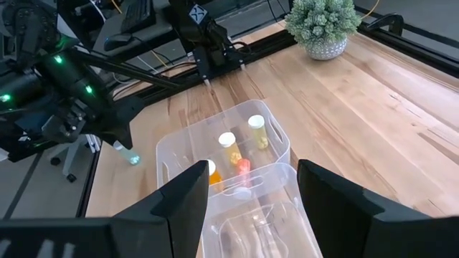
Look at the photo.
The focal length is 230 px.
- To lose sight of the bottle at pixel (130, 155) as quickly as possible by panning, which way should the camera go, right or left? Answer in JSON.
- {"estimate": "right"}
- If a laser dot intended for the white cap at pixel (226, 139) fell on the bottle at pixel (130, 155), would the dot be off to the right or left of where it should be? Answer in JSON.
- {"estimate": "left"}
